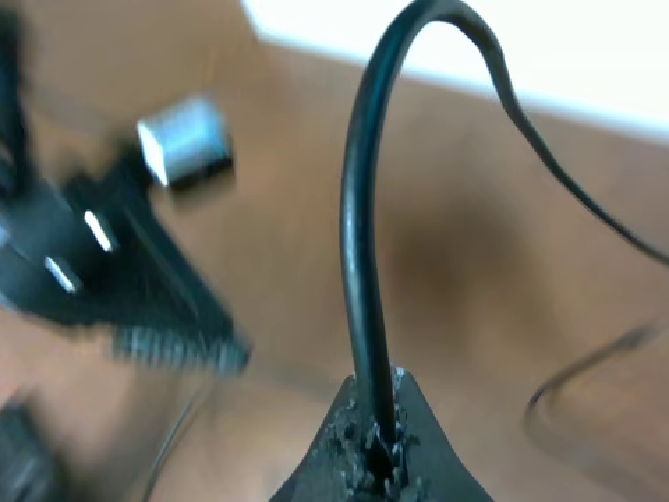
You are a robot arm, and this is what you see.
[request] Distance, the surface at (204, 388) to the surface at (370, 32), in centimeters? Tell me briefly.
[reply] The distance of the surface at (204, 388) from the surface at (370, 32) is about 60.0 centimeters.
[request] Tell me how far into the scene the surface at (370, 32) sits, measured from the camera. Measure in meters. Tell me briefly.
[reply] The z-distance from the camera to the surface at (370, 32) is 0.746 meters.
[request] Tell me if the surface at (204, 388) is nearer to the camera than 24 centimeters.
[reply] No.
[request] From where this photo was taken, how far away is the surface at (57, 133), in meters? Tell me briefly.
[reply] From the viewpoint of this photo, the surface at (57, 133) is 0.833 meters away.
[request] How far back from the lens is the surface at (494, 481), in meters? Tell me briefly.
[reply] The distance from the camera to the surface at (494, 481) is 0.377 meters.
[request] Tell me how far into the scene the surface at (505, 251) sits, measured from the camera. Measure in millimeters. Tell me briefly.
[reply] Measured from the camera, the surface at (505, 251) is 492 millimeters away.
